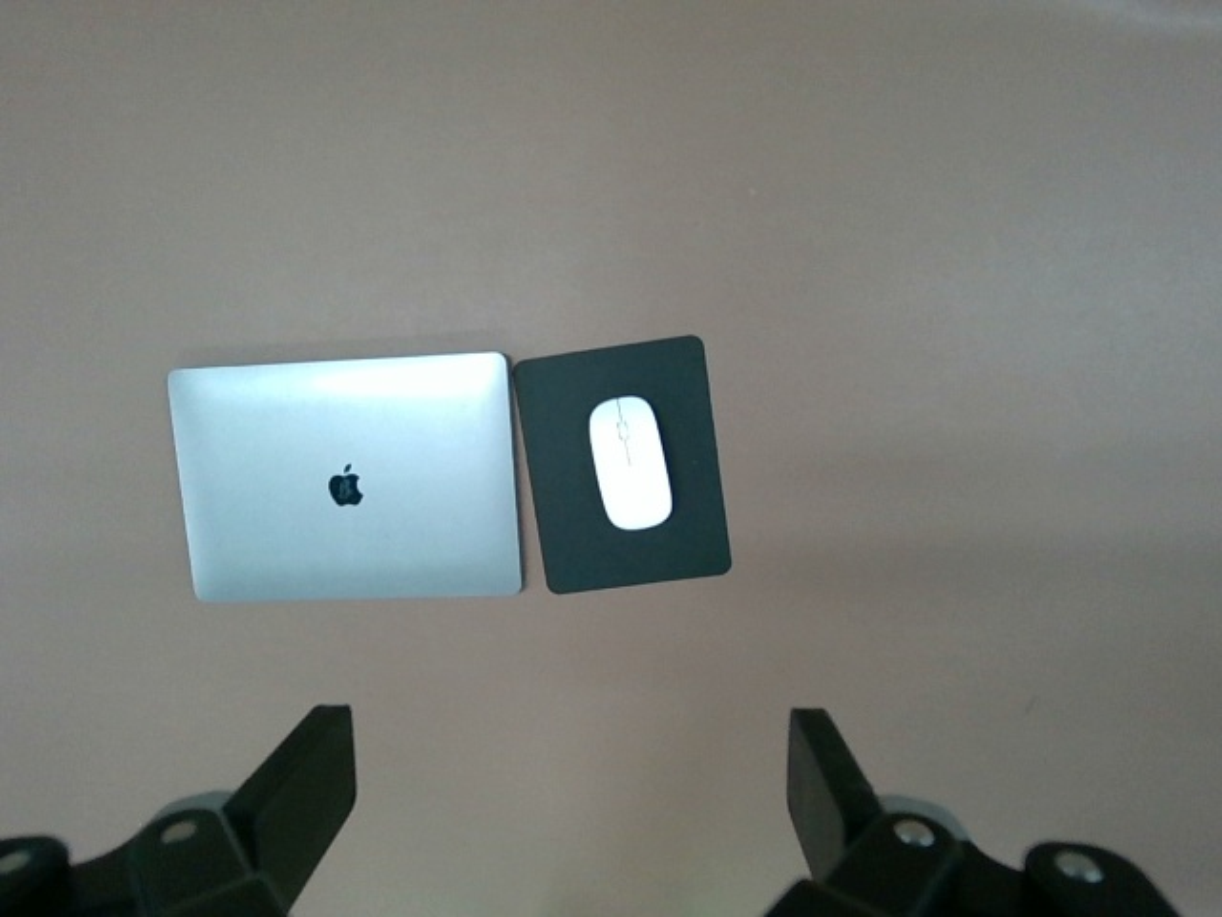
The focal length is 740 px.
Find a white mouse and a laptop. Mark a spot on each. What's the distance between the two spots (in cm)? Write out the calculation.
White mouse: pixel (625, 440), depth ≈ 62.1 cm
Laptop: pixel (340, 478), depth ≈ 64.9 cm
Offset in the image plane ≈ 25.2 cm
Depth offset = 64.9 - 62.1 = 2.8 cm
Straight-line distance = √(offset in the image plane² + depth offset²) = √(25.2² + 2.8²) = 25.4 cm
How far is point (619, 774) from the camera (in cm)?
67.9
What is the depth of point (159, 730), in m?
0.699
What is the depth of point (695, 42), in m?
0.596
